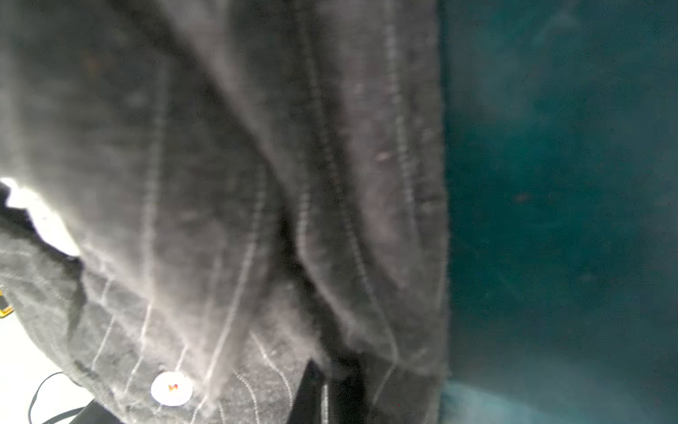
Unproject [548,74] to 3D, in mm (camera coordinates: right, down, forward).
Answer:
(29, -18, 43)

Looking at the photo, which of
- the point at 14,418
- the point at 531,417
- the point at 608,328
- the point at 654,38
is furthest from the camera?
the point at 14,418

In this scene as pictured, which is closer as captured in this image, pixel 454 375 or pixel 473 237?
pixel 473 237

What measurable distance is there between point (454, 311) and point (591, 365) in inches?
1.03

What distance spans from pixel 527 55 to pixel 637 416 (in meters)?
0.07

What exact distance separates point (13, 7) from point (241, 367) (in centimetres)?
9.1

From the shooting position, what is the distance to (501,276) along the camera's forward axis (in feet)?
0.21

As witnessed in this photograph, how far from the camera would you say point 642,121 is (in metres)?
0.04

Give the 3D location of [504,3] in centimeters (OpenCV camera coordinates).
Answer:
(2.2, -2.6, 4.1)

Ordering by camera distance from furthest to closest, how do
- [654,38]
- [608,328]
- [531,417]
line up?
[531,417], [608,328], [654,38]

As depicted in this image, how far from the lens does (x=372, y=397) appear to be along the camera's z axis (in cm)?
7.9

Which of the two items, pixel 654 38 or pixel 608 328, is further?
pixel 608 328

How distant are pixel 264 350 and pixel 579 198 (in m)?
0.08

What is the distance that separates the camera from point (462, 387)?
0.09 m

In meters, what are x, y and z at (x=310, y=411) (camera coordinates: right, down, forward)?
(-0.007, 0.045, 0.072)

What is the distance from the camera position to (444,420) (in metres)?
0.10

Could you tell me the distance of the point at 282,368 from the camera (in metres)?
0.09

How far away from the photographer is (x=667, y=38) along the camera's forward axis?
37 mm

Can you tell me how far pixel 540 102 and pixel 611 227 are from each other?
0.88 inches

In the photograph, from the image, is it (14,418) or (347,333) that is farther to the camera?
(14,418)

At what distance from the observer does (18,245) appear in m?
0.10

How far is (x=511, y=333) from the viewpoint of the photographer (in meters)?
0.07
